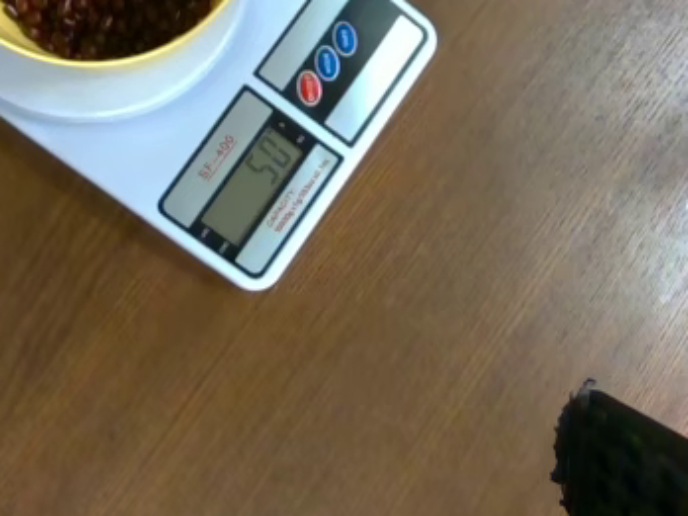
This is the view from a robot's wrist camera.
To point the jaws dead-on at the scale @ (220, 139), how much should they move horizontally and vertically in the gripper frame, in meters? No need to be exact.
You'd move 0.02 meters to the left and 0.03 meters down.
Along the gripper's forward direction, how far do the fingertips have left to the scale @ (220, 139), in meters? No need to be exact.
0.19 meters.
